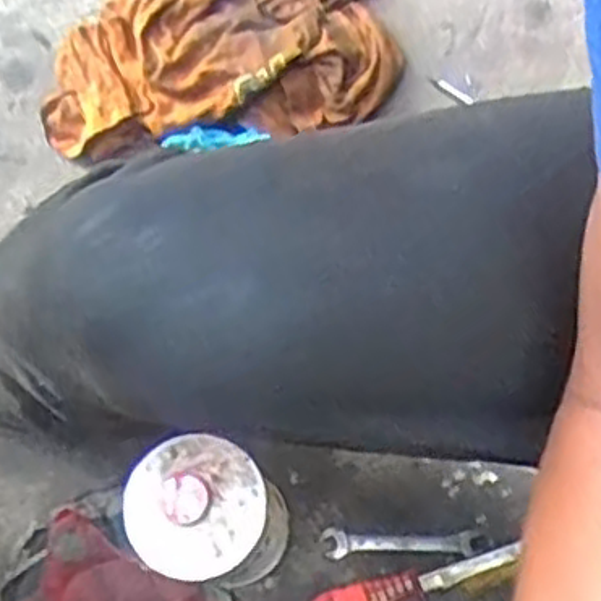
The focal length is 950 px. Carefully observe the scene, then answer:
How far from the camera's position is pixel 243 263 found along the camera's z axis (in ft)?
1.062

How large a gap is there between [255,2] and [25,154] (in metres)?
0.245

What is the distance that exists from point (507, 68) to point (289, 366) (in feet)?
1.981

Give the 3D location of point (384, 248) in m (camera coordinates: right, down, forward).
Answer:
(0.029, -0.018, 0.333)

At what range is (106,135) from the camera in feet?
2.691

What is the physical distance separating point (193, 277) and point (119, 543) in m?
0.463

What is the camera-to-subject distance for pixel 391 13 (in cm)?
86.8

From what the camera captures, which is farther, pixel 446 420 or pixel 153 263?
pixel 446 420

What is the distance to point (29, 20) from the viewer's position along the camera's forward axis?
90.5 cm

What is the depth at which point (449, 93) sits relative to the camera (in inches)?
33.23

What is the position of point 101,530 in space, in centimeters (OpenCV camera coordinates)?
(-15.4, 17.7, 73.5)

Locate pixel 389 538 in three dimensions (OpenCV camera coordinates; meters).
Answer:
(0.069, 0.184, 0.732)

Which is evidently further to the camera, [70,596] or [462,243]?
[70,596]

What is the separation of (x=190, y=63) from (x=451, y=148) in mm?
493

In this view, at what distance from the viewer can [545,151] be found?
0.359 meters

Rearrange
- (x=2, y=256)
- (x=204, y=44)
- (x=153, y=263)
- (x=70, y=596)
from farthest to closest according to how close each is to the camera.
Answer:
(x=204, y=44), (x=70, y=596), (x=2, y=256), (x=153, y=263)

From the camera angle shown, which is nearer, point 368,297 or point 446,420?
point 368,297

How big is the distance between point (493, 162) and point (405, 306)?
2.51 inches

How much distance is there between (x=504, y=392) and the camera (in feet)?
1.234

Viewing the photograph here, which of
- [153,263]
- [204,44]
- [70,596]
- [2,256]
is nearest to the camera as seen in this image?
[153,263]

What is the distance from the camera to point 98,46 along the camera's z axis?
0.844 meters

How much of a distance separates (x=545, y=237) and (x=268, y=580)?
1.497ft

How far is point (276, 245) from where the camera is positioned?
325mm
